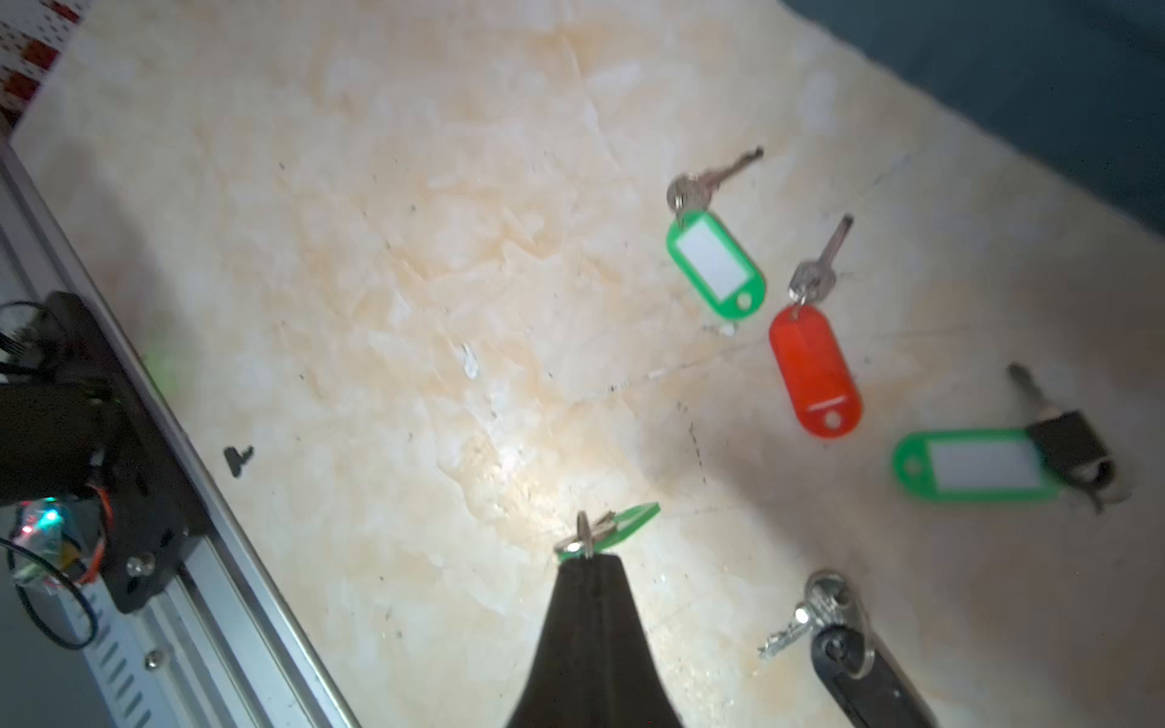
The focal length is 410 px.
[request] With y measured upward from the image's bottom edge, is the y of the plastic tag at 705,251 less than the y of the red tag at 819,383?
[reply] No.
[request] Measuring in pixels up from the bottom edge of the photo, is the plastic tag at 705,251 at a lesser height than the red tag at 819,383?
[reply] No.
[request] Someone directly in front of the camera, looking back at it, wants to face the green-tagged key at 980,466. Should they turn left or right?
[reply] Left.
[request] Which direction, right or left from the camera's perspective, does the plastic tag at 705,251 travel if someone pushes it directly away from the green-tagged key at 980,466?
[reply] Left.
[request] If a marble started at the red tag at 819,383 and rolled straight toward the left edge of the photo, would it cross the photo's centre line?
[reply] Yes.
